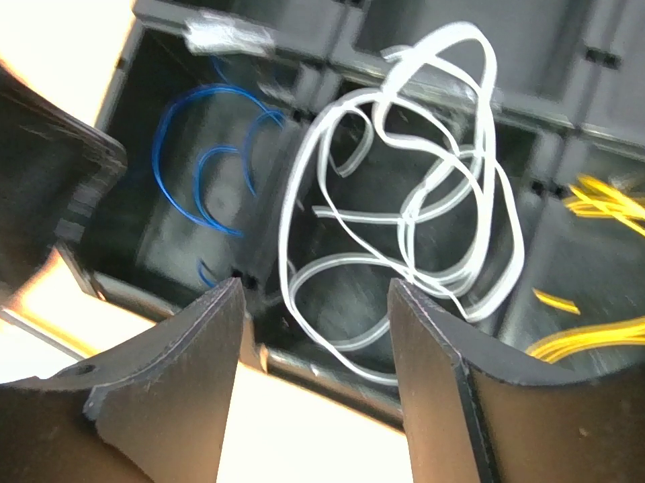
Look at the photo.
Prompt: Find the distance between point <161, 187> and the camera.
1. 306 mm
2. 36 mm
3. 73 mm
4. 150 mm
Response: 1

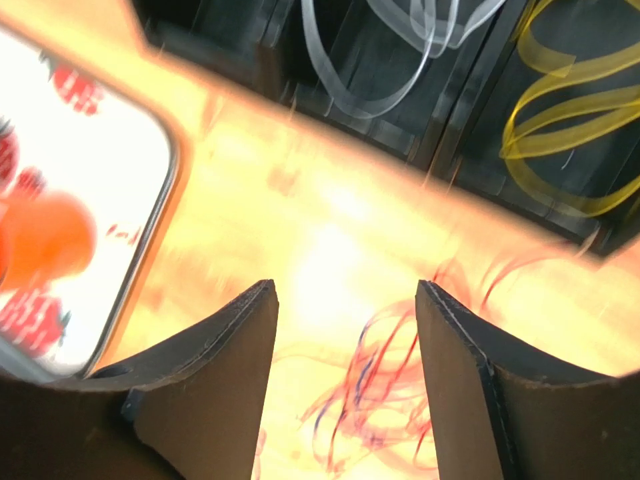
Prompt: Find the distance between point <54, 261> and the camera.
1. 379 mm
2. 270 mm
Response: 1

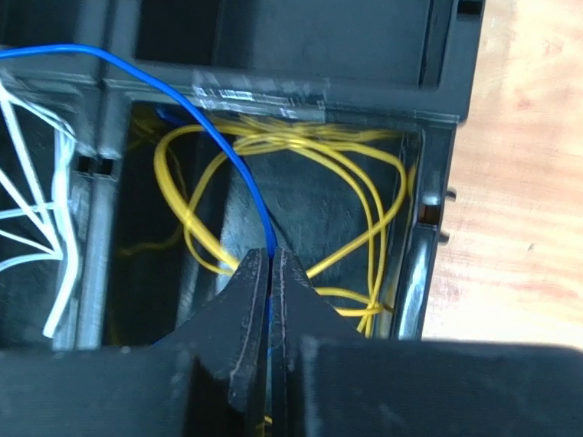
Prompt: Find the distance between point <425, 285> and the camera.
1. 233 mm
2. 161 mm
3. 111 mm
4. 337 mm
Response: 2

